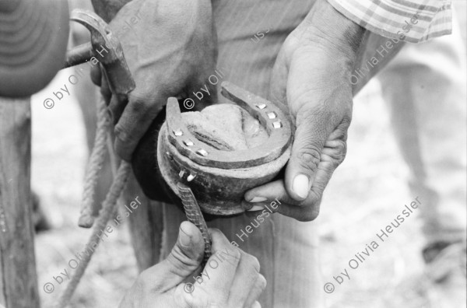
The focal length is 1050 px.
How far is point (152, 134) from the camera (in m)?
0.882
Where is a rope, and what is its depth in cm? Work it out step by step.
Position in the image: (95, 166)
Edges: (84, 226), (103, 99)
Size in the image = sqrt((103 - 84)^2 + (226 - 99)^2) = 128 px
True size ≈ 12.0 cm
Depth = focal length * true size / size in the image = 1050 * 12.0 / 128 = 98.4 cm
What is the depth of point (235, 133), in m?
0.816
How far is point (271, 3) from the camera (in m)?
0.913
